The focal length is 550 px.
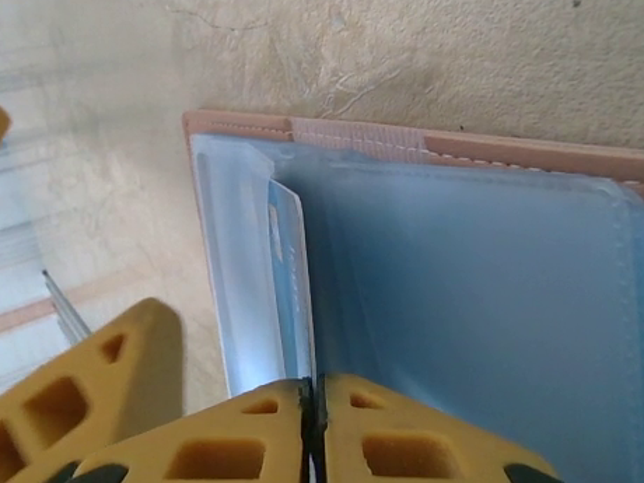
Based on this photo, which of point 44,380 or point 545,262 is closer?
point 545,262

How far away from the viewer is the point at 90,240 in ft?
1.228

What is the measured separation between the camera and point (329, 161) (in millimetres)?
107

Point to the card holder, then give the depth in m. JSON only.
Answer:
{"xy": [499, 150], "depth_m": 0.080}

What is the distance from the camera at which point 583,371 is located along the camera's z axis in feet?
0.252

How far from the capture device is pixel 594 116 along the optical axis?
6.8 cm

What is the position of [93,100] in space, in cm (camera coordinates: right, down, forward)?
(-10.9, -6.7, 25.5)

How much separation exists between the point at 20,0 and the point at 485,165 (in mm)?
343

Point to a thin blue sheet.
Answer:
[289,276]

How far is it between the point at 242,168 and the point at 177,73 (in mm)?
53

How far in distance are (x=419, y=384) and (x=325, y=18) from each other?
0.232ft

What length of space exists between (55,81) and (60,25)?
0.186ft

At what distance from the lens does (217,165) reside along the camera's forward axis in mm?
147

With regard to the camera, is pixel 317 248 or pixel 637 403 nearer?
pixel 637 403

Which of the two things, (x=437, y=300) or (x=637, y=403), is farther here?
(x=437, y=300)

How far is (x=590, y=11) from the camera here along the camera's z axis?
0.209 ft

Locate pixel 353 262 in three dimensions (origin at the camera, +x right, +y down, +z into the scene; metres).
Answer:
(0.006, 0.004, 0.108)

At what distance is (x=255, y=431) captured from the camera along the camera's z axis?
73 mm

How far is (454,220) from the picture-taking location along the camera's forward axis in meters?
0.085
